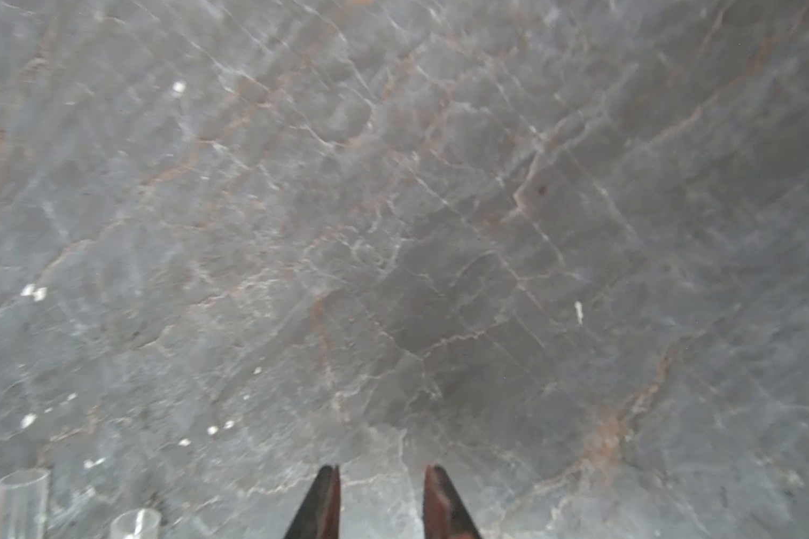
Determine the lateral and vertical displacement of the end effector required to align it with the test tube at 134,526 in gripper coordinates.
0.098 metres left, 0.056 metres down.

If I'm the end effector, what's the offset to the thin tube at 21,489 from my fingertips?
0.156 metres left, 0.056 metres down, 0.035 metres forward.

